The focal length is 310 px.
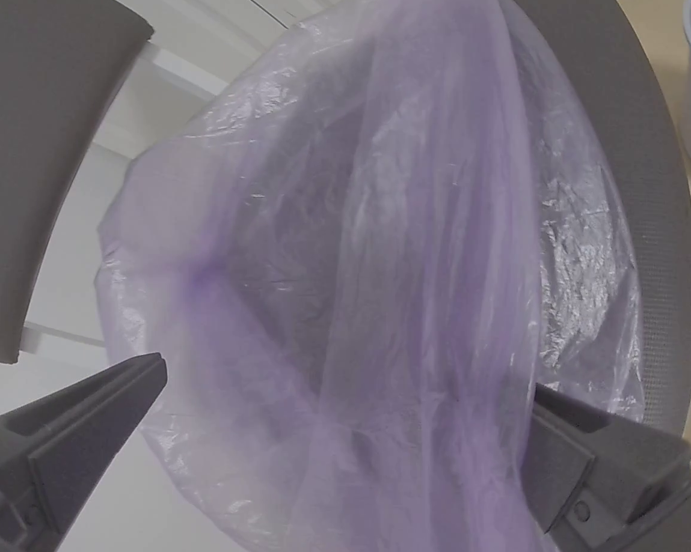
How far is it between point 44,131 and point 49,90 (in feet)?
0.13

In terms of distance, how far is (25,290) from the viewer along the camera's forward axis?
0.19m

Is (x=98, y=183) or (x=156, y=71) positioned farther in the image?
(x=98, y=183)

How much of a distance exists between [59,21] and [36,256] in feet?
0.77

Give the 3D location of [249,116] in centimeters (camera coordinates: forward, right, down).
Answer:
(17.6, -6.1, -10.1)

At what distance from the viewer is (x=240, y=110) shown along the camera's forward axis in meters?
0.18

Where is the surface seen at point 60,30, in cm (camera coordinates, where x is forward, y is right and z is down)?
(16.0, -27.3, -22.2)

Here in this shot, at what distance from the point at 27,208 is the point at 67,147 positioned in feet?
0.22

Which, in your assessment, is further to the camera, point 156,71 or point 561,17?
point 156,71

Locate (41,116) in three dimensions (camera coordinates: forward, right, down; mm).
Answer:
(169, -265, -125)

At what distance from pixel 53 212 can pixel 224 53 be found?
356mm

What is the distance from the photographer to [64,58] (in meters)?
0.17

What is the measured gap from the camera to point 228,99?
180mm

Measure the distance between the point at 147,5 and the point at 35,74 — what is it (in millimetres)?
232

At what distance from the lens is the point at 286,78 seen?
17.1 centimetres

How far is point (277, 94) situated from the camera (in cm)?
17.2

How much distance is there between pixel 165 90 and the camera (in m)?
0.41

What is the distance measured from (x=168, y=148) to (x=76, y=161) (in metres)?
0.14

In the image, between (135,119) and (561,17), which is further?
(135,119)

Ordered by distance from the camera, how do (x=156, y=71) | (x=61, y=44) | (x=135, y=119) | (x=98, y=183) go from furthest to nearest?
(x=98, y=183)
(x=135, y=119)
(x=156, y=71)
(x=61, y=44)

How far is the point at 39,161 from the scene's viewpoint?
17.7cm

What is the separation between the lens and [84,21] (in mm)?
174

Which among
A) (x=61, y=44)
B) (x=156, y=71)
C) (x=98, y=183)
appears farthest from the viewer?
(x=98, y=183)
